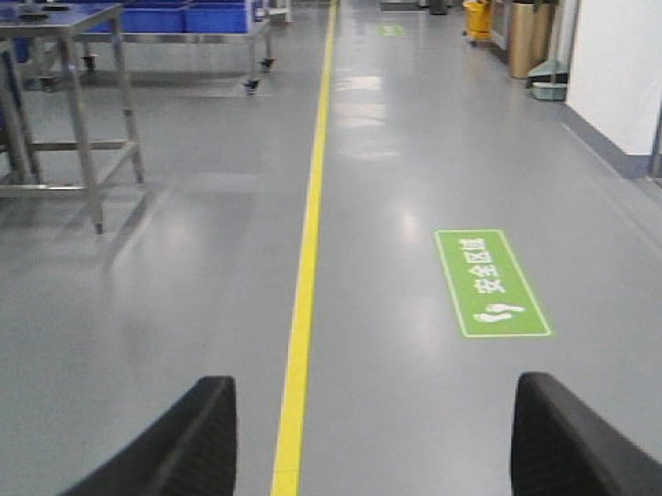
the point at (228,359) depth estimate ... 1.95 metres.
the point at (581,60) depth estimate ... 3.78 metres.
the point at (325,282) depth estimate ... 2.33 metres.
